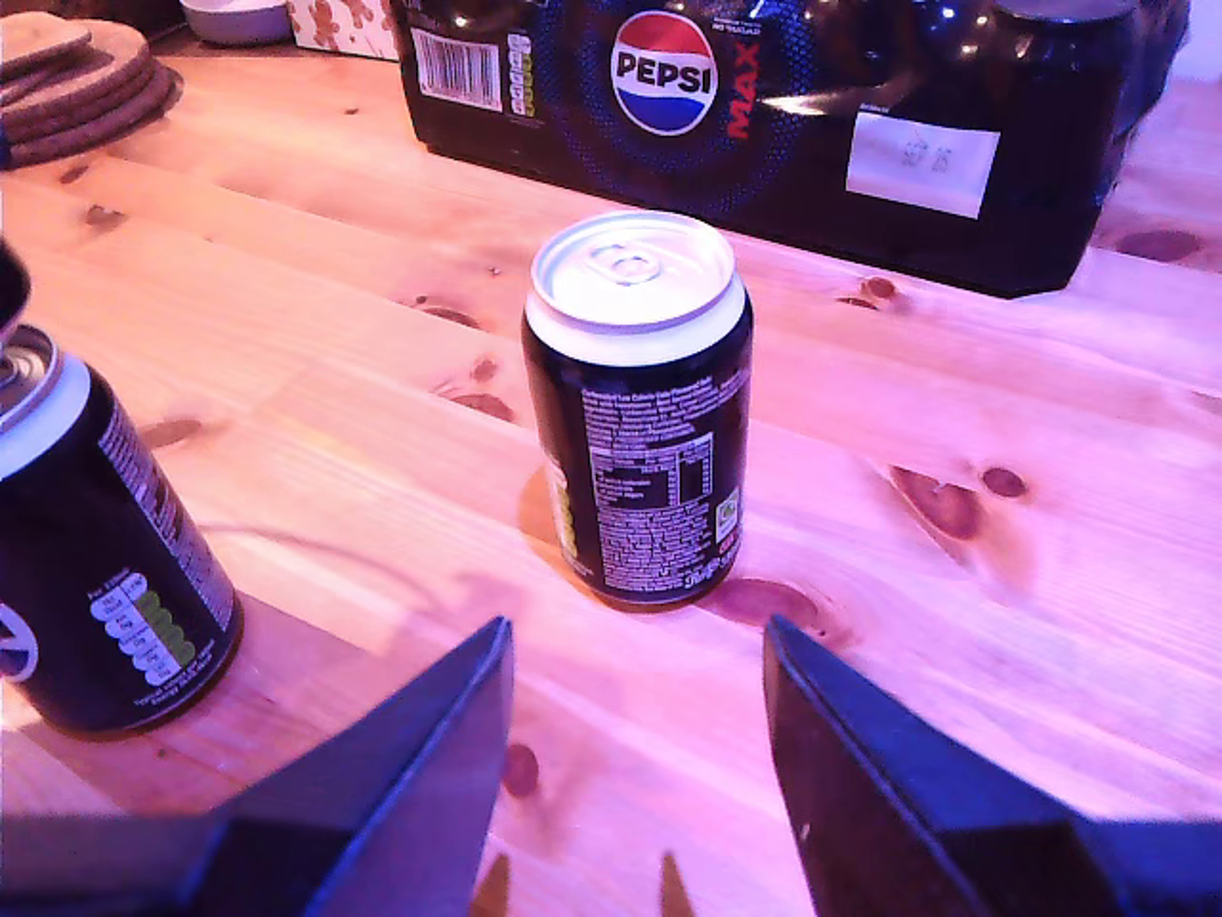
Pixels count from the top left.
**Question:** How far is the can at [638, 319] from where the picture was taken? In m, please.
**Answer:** Maybe 0.212 m.

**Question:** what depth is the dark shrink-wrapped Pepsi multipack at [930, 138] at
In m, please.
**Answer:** 0.370 m.

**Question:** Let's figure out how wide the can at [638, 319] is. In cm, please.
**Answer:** Maybe 5.9 cm.

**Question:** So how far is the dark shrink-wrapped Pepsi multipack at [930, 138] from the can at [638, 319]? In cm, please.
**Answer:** Around 22.7 cm, point to point.

